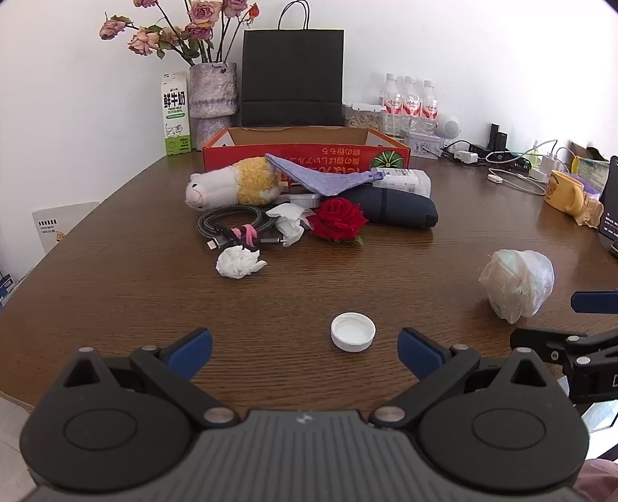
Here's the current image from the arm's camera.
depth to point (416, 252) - 29.6 cm
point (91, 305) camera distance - 20.8 cm
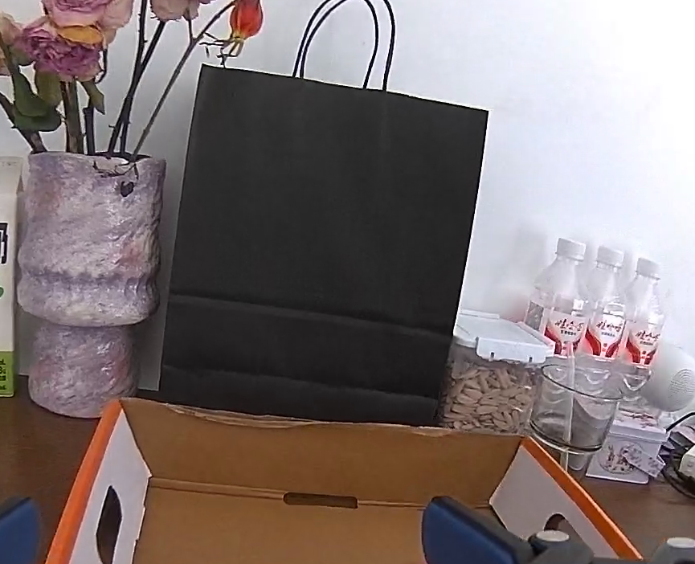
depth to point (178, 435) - 41.3 cm
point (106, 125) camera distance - 45.9 cm
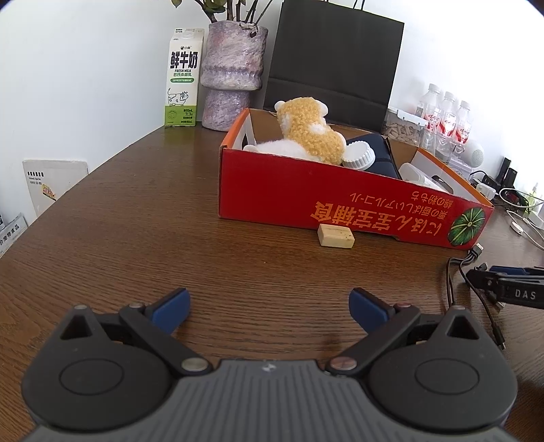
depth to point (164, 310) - 10.6 cm
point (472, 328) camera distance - 6.4 cm
